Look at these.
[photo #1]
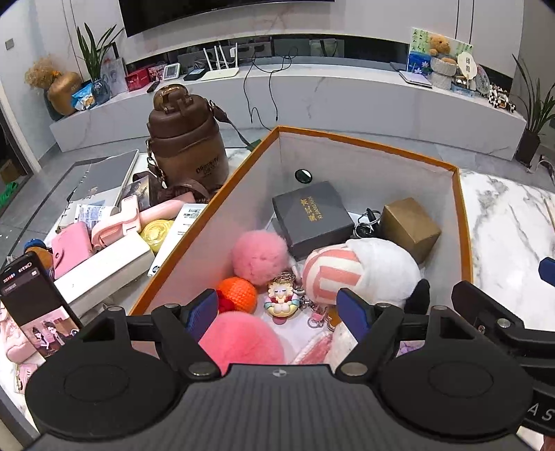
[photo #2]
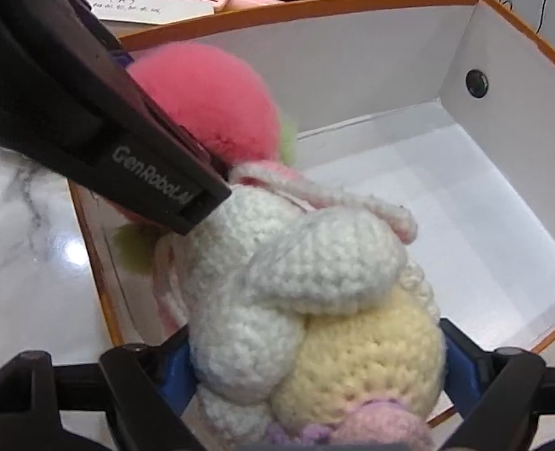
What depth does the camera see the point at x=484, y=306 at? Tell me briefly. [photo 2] 27.5 cm, roughly.
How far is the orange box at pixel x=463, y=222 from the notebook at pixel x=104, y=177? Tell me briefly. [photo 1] Around 59.9 cm, point to point.
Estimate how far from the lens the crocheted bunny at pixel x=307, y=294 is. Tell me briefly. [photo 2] It's roughly 9.8 cm from the lens.
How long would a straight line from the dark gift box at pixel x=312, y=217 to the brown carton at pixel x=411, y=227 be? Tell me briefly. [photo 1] 10.9 cm
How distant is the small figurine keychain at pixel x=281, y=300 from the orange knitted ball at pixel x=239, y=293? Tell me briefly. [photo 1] I'd say 4.2 cm.
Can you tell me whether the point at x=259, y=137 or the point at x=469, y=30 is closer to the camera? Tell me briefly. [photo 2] The point at x=259, y=137 sits closer.
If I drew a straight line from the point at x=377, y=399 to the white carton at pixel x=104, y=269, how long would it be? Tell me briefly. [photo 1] About 29.9 cm apart.
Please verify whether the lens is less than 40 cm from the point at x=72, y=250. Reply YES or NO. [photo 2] YES
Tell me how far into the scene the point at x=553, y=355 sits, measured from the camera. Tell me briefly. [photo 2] Estimated at 26.0 cm.
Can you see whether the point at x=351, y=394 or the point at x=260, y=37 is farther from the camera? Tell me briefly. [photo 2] Probably the point at x=260, y=37.
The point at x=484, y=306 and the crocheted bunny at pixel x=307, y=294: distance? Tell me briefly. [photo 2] Roughly 21.9 cm in a straight line.
